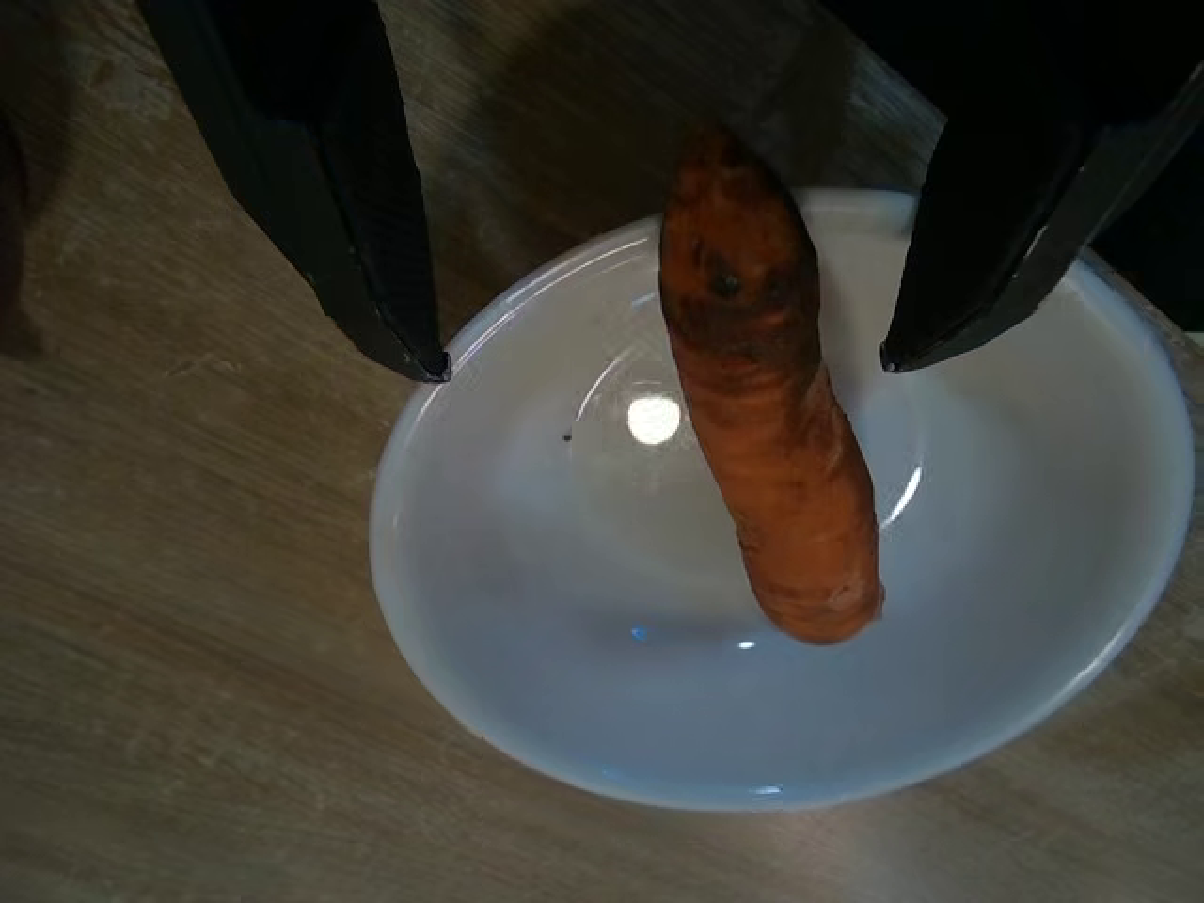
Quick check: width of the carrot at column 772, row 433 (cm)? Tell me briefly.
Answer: 2.2 centimetres wide.
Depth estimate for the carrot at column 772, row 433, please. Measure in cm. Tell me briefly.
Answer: Maybe 11.9 centimetres.
